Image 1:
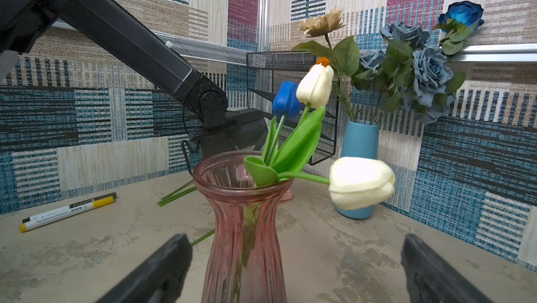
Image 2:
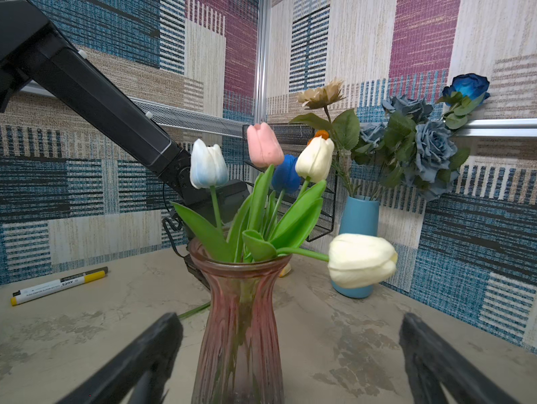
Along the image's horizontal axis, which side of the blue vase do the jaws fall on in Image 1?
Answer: left
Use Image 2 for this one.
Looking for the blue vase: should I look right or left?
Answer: right
